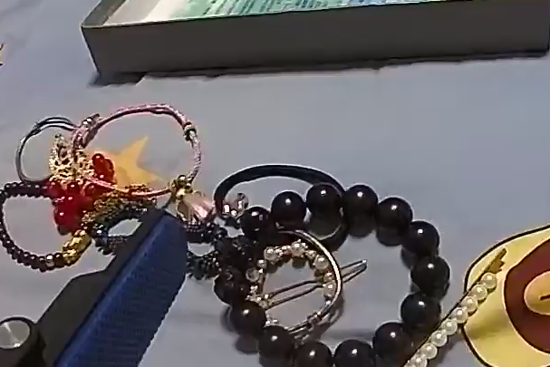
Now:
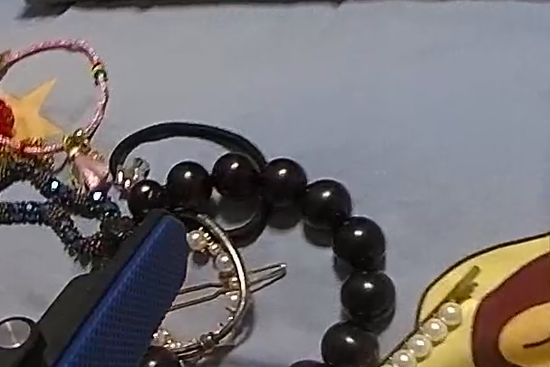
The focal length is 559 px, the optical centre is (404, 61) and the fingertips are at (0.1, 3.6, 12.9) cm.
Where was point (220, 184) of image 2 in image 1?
[312, 207]
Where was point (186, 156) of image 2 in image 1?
[283, 188]
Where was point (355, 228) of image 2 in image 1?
[417, 229]
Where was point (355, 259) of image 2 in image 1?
[419, 250]
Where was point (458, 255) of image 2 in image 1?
[490, 244]
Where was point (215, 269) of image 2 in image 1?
[311, 269]
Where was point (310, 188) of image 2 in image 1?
[380, 204]
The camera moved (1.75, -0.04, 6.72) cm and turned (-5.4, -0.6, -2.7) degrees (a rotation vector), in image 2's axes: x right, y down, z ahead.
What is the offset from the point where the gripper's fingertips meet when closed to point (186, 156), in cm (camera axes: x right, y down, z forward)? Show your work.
Same point in image 1: (283, 188)
Lens distortion: large, but it has little effect on this depth
With the camera's turn undone = (283, 188) rotated by (5.4, 0.6, 2.7) degrees = (287, 128)
Disparity in x = 287 - 186 = 101 px
Pixels from centre = 287 - 404 = -117 px
Depth = (focal length × move right - pixels from centre × move ahead) / disparity = (559 × 1.75 - (-117) × 6.72) / 101 = (978.25 - (-786.24)) / 101 = 1764.49 / 101 = 17.5 cm
Right of the camera ≈ -7.2 cm
Down from the camera ≈ 3.1 cm
Offset = (right, down, depth) - fingertips = (-7.2, 3.1, 17.5) - (0.1, 3.6, 12.9) = (-7.3, -0.5, 4.6) cm
Would closing now pinch that exact spot? no
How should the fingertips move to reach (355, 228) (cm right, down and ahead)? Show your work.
Same point in image 1: (417, 229)
Lens distortion: small
With the camera's turn undone = (417, 229) rotated by (5.4, 0.6, 2.7) degrees = (416, 174)
Disparity in x = 416 - 355 = 61 px
Pixels from centre = 416 - 404 = 12 px
Depth = (focal length × move right - pixels from centre × move ahead) / disparity = (559 × 1.75 - 12 × 6.72) / 61 = (978.25 - 80.64) / 61 = 897.61 / 61 = 14.7 cm
Right of the camera = (x - centre x) × depth / focal length = (355 - 404) × 14.7 / 559 = -1.3 cm
Down from the camera = (y - centre y) × depth / focal length = (228 - 61) × 14.7 / 559 = 4.4 cm
Offset = (right, down, depth) - fingertips = (-1.3, 4.4, 14.7) - (0.1, 3.6, 12.9) = (-1.4, 0.8, 1.8) cm
Would closing now pinch that exact spot? maybe
